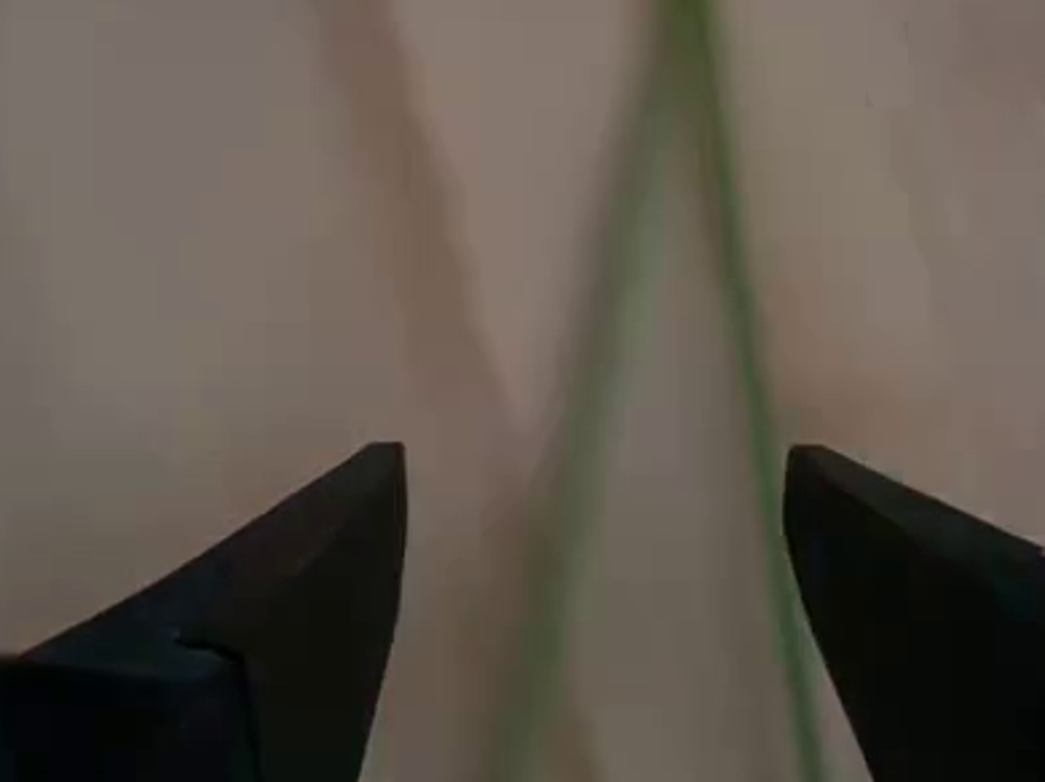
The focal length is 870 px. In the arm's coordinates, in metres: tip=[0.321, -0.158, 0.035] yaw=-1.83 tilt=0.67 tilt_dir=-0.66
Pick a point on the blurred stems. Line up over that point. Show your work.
Blurred stems: pixel (609, 386)
Going straight down, the gripper lands at: (526, 509)
Error right in the image ≈ 0.015 m
Error up in the image ≈ 0.021 m
Image right, in the arm's axes = (cos(yaw), sin(yaw)) = (cos(-1.83), sin(-1.83)) = (-0.256, -0.967)
Image up, in the arm's axes = (-sin(yaw), cos(yaw)) = (0.967, -0.256)
Move = error right × image right + error up × image up = 0.015 × (-0.256, -0.967) + 0.021 × (0.967, -0.256) = (0.016, -0.020) m
Goal = tip + move = (0.321, -0.158) + (0.016, -0.020) = (0.337, -0.178) m
Distance to move = √(0.016² + (-0.020)²) = 0.026 m
Lined up already (within 0.02 m)? 0.026 ≥ 0.02, so no
